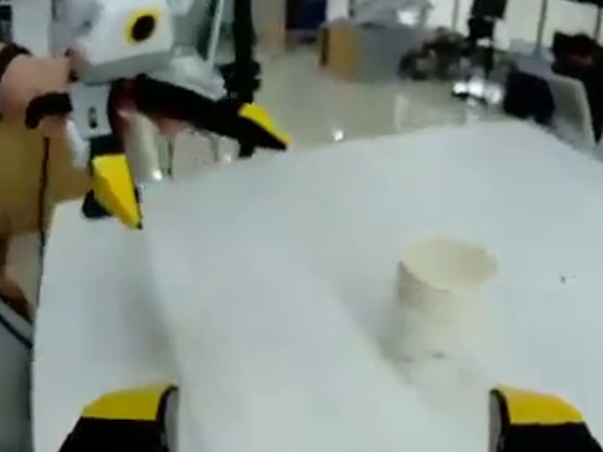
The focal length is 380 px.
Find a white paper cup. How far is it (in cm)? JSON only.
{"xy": [443, 272], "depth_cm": 25.4}
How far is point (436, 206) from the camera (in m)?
0.56
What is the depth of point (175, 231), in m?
0.48
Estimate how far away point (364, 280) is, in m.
0.41
